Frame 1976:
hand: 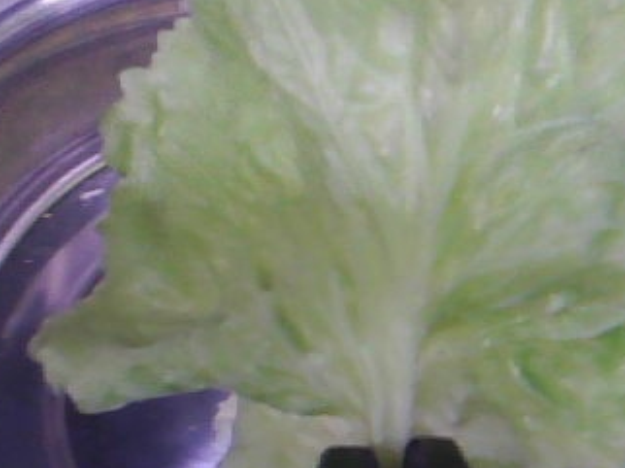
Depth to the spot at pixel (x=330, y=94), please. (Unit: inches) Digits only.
4.9

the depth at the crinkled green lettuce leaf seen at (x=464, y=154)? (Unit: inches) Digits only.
5.0

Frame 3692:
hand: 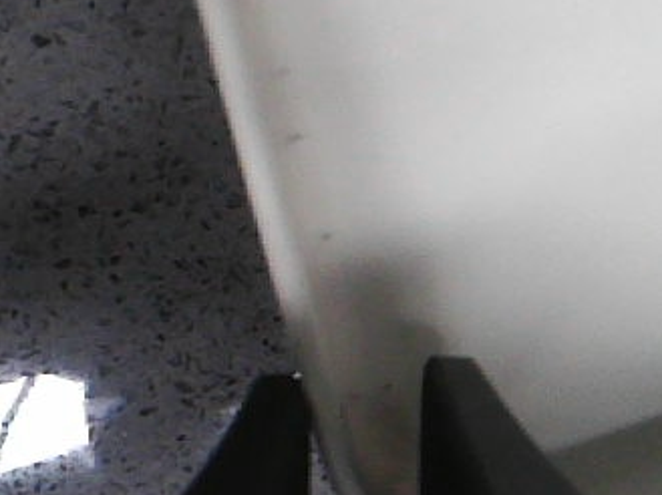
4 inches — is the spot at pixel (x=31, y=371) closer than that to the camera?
No.

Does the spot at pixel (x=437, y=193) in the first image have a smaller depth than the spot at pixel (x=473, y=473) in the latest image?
No.

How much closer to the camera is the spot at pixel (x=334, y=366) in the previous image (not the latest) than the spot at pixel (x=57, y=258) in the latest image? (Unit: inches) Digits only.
2.8

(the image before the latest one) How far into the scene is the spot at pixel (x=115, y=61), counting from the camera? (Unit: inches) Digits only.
10.5

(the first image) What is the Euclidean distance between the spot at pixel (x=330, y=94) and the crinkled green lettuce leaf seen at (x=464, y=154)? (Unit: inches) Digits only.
0.8

